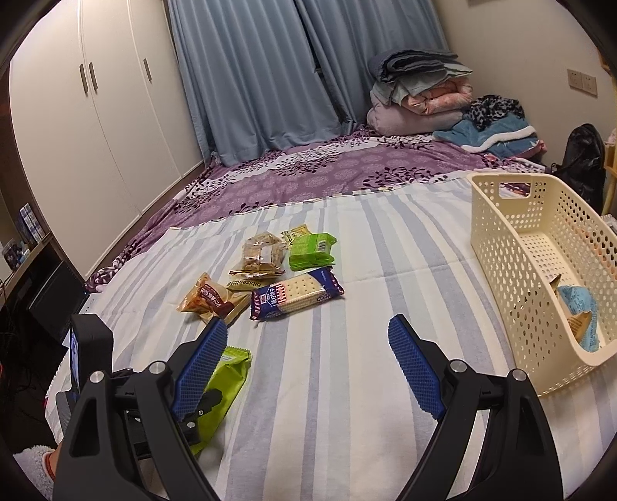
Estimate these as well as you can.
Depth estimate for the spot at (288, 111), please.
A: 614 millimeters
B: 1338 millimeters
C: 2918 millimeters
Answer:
B: 1338 millimeters
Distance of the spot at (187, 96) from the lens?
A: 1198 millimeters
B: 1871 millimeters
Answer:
A: 1198 millimeters
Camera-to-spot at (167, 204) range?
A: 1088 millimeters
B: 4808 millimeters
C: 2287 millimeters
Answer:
A: 1088 millimeters
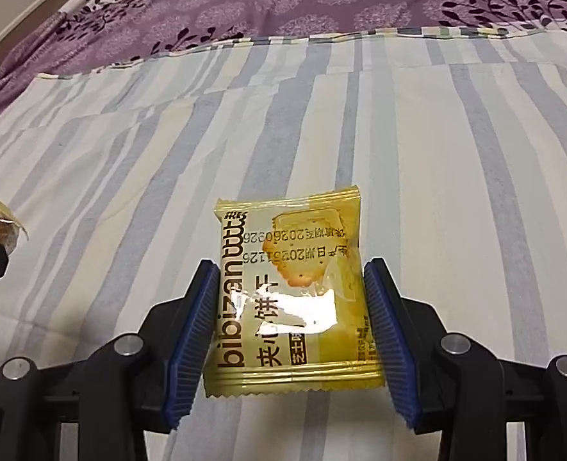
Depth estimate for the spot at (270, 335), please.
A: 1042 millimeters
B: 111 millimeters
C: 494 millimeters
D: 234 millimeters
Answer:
B: 111 millimeters
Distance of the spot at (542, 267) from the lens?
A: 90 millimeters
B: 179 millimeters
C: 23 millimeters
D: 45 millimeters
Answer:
B: 179 millimeters
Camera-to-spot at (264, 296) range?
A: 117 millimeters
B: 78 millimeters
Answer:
A: 117 millimeters
